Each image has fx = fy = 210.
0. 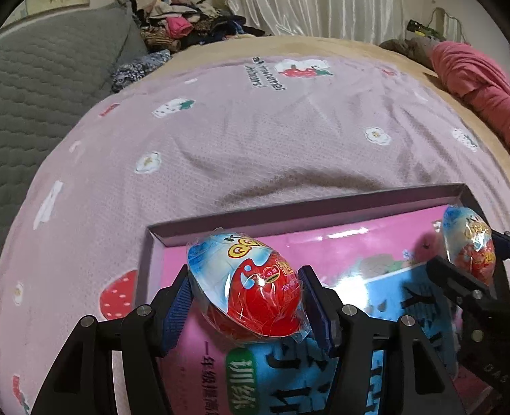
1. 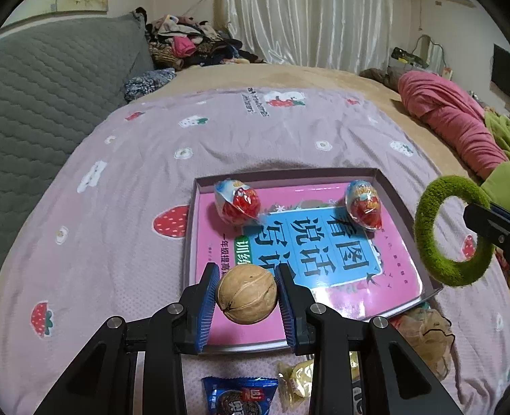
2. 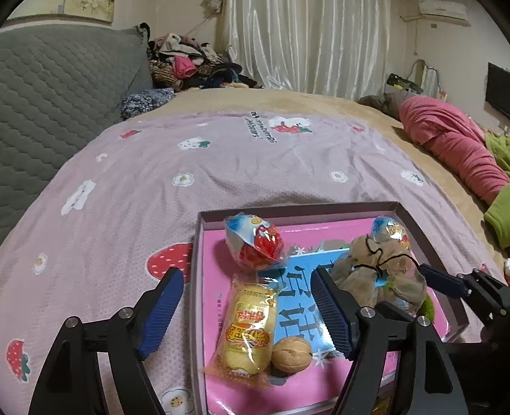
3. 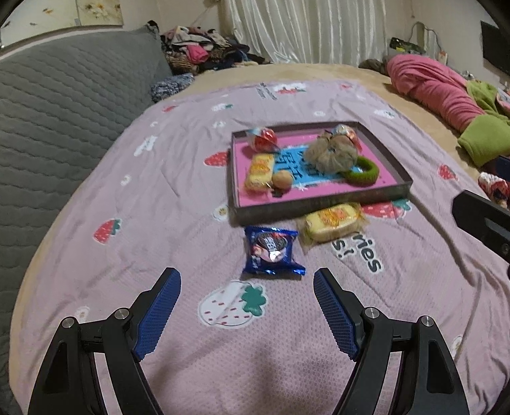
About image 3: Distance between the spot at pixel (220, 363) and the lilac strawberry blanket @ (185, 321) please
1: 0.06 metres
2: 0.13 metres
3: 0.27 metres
1
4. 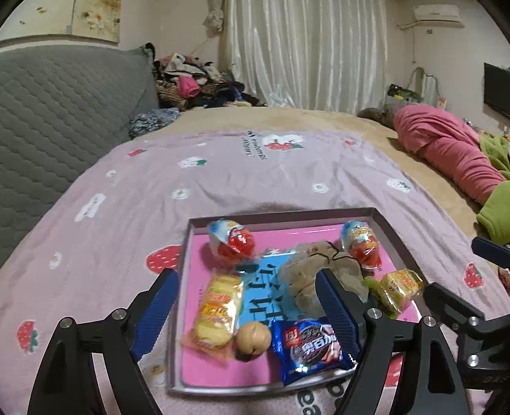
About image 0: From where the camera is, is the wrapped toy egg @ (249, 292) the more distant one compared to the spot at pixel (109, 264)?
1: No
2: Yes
1
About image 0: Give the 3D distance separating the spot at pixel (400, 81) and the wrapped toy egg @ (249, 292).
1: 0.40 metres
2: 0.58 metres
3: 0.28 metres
2
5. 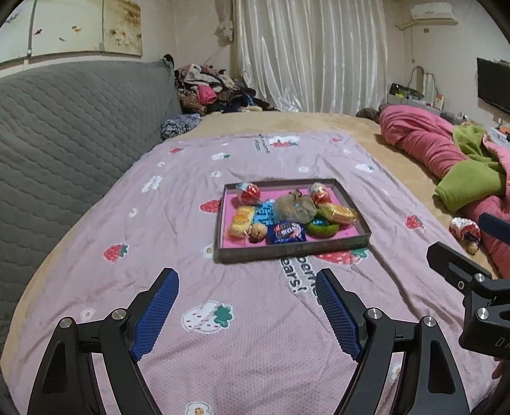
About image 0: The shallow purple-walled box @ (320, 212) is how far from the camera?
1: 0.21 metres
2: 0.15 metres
2
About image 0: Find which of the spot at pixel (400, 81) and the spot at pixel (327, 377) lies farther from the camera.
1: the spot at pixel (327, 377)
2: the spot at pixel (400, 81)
2
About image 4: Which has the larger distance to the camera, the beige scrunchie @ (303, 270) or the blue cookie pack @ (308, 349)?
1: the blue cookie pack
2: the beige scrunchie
2
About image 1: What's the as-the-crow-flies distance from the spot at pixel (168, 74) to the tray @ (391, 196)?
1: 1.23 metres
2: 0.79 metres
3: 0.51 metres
1
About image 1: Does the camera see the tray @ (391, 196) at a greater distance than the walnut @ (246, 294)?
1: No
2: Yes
2
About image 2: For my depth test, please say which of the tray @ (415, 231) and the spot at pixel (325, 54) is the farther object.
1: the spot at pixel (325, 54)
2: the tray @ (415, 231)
1
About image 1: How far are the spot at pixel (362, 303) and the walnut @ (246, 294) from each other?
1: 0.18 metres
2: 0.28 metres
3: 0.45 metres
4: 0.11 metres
1
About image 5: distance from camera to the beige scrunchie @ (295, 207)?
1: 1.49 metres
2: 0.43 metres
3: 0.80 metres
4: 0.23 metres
2
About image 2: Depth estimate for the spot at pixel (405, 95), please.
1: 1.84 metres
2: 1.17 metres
1
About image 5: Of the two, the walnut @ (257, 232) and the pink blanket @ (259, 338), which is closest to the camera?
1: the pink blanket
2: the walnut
1
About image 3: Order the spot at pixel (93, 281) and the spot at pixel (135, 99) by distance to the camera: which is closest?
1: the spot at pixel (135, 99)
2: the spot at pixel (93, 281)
2
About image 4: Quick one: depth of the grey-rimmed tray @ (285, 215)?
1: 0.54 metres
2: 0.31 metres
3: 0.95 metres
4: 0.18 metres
2
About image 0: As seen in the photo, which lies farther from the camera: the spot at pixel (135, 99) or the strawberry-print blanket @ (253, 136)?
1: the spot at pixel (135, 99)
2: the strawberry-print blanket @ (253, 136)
1
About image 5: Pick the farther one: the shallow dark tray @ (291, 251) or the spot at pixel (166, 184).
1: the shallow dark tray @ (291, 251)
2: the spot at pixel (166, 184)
2
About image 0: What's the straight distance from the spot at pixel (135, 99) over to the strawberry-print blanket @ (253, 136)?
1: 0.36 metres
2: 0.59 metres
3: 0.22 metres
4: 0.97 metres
1
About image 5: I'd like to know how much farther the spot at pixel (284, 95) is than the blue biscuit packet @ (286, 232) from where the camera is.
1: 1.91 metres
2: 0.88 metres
1
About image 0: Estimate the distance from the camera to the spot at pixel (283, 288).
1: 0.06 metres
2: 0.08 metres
2
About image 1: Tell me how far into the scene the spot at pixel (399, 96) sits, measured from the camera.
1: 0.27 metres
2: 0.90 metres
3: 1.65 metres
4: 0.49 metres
2
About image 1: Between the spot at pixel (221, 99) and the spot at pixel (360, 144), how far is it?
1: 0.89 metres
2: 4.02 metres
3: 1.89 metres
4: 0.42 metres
4
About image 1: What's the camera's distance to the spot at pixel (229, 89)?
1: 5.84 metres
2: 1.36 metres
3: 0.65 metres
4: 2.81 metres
3
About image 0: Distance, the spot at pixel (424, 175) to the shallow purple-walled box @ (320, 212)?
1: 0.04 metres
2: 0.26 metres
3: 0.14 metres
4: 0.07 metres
3
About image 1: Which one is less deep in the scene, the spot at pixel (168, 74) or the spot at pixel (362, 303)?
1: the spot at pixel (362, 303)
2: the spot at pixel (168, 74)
1
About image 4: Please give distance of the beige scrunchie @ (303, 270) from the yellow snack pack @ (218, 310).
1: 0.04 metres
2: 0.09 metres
2
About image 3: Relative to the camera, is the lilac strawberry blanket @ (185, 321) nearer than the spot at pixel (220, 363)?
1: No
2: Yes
1
